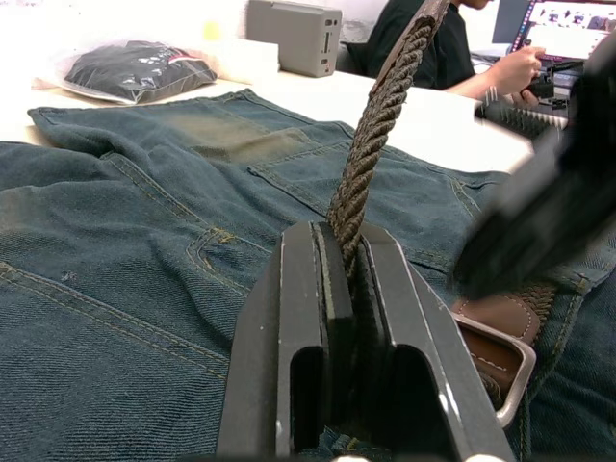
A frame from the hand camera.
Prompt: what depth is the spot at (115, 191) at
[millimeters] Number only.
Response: 265

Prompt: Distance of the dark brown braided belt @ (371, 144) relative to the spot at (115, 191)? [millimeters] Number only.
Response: 237

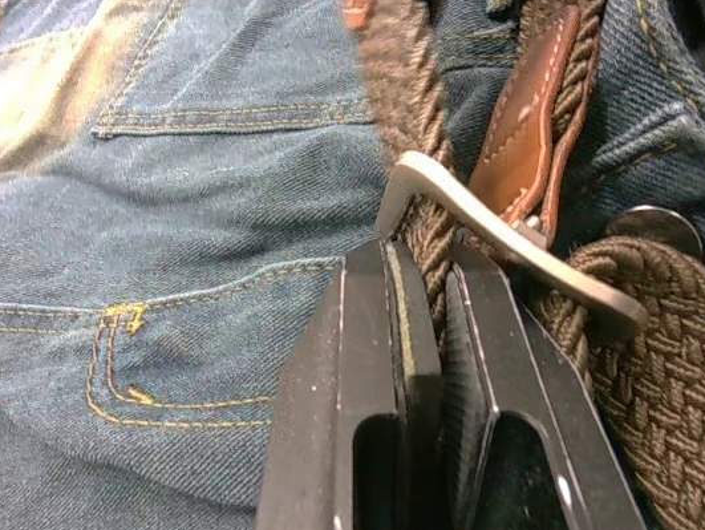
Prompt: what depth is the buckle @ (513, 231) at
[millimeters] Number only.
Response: 71

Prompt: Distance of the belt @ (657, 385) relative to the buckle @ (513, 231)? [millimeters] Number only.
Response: 32

